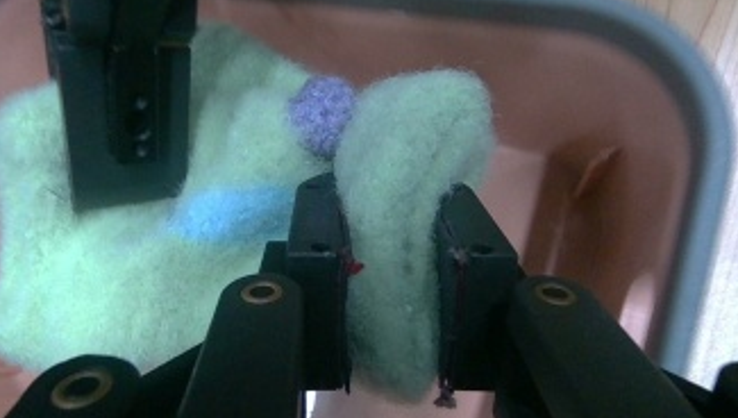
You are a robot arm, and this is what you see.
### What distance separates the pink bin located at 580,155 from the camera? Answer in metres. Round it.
approximately 0.17 metres

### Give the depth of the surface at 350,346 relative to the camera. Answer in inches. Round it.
approximately 3 inches

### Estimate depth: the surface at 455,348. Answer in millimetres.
approximately 79 millimetres

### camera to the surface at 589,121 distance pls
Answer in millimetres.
approximately 150 millimetres

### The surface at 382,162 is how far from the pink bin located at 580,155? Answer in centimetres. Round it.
approximately 11 centimetres

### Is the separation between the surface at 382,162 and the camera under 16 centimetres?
yes

